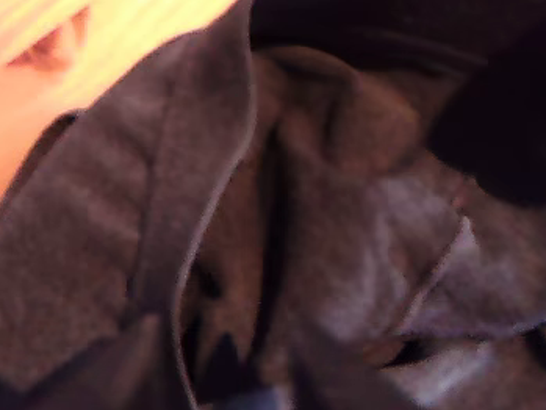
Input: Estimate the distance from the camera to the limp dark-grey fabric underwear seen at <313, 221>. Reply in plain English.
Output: The limp dark-grey fabric underwear seen at <313, 221> lies at roughly 0.167 metres from the camera.
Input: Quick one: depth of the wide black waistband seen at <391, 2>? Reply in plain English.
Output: Measured from the camera, the wide black waistband seen at <391, 2> is 0.174 metres away.
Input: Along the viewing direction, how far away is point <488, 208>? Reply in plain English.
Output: From where the picture was taken, point <488, 208> is about 0.185 metres away.
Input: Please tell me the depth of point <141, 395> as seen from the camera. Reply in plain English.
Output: Measured from the camera, point <141, 395> is 0.113 metres away.
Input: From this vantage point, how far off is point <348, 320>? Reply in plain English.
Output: Point <348, 320> is at a depth of 0.158 metres.
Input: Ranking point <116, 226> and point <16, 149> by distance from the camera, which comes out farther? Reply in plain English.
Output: Depth comparison of point <116, 226> and point <16, 149>: the farther is point <16, 149>.
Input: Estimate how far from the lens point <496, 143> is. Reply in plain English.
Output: From the lens, point <496, 143> is about 0.191 metres away.
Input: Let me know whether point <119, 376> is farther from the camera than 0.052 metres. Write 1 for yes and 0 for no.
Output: 1
